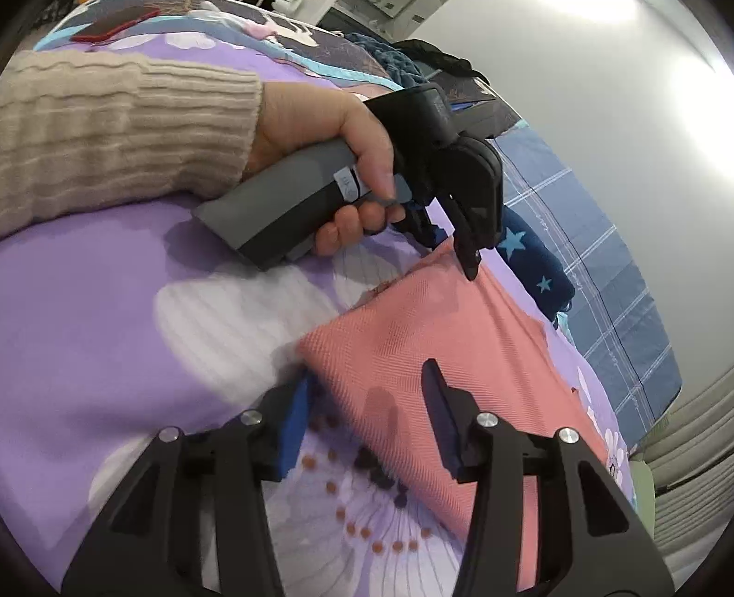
### Okay, the spot at (x=408, y=136) versus the spot at (x=410, y=431): which one's closer to the camera?
The spot at (x=410, y=431)

### Is it more than 9.4 in from the camera to the spot at (x=227, y=254)? Yes or no?
No

### What distance is the spot at (x=385, y=417) from the camera at? In inches, please.
About 4.2 in

### how far away is the spot at (x=283, y=287) from the camera in this shot
In inches, please.
About 5.0 in

